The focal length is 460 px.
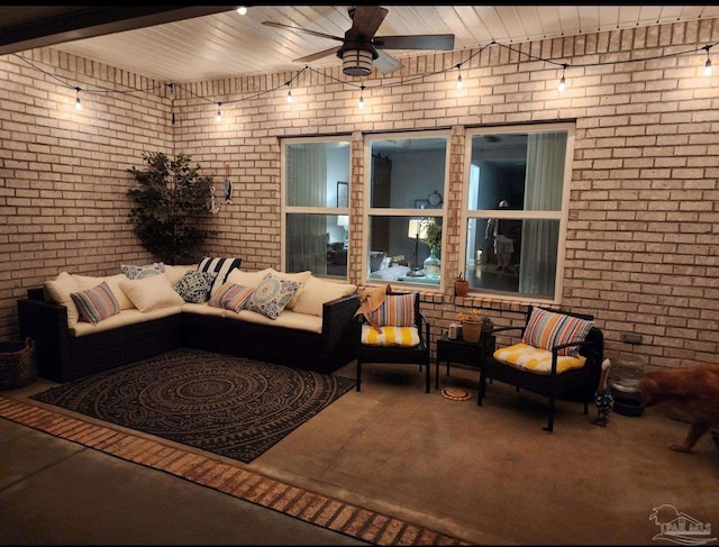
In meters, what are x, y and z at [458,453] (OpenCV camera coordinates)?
(0.62, 1.13, 2.91)

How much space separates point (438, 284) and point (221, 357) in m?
2.34

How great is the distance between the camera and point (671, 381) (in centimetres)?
295

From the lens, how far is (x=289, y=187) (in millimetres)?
5523

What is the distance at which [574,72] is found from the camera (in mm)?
3955

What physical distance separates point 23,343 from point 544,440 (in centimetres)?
427

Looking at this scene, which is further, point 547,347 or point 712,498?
point 547,347

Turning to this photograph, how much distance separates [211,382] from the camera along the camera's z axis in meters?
3.98

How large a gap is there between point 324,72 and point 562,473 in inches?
170

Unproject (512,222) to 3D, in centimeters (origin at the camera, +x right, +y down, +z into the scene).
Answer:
(150, -49, 453)

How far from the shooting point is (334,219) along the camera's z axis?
211 inches

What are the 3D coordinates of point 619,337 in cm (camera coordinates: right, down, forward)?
(222, 55, 397)

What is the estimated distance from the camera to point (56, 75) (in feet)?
15.2

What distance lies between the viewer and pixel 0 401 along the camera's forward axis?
3.54 m

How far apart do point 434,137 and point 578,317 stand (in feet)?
7.28

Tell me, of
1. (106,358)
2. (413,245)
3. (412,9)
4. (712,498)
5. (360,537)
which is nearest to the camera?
(360,537)

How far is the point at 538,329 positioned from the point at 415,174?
2096 millimetres

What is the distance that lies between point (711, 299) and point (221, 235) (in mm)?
5018

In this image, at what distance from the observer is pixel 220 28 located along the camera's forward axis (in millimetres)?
3945

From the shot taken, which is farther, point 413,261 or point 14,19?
point 413,261

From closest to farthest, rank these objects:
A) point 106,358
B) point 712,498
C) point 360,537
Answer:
1. point 360,537
2. point 712,498
3. point 106,358

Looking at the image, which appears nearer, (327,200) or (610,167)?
(610,167)

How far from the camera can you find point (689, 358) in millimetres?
3740
